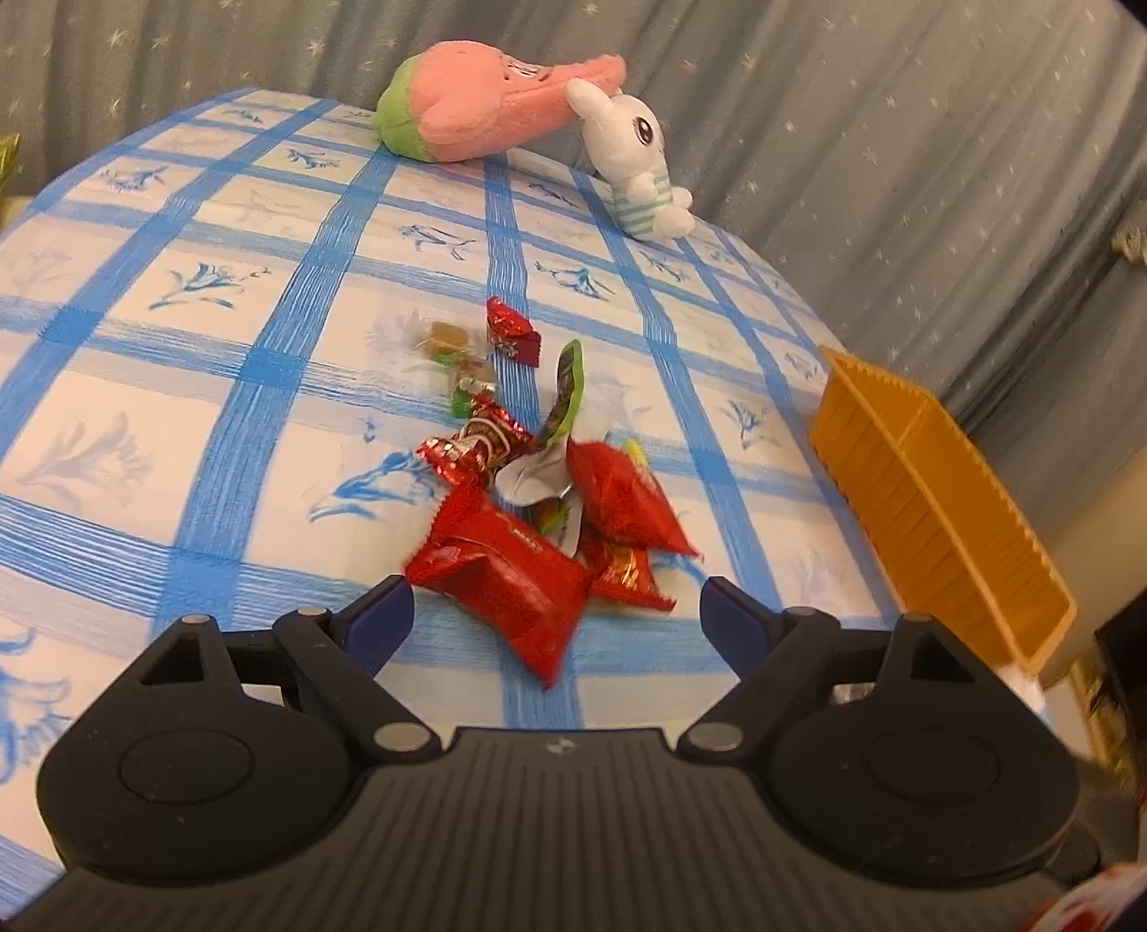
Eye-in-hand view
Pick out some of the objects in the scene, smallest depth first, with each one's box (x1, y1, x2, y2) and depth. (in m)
red candy packet: [404, 483, 589, 688], 0.159 m
red candy packet: [566, 437, 699, 556], 0.188 m
red candy packet: [579, 523, 676, 611], 0.191 m
red twist-wrapped candy: [415, 394, 533, 488], 0.215 m
red candy packet: [462, 394, 533, 458], 0.225 m
orange plastic basket: [809, 347, 1076, 675], 0.237 m
red twist-wrapped candy: [486, 296, 541, 368], 0.273 m
pink plush toy: [372, 41, 626, 162], 0.379 m
white plush toy: [566, 78, 695, 240], 0.427 m

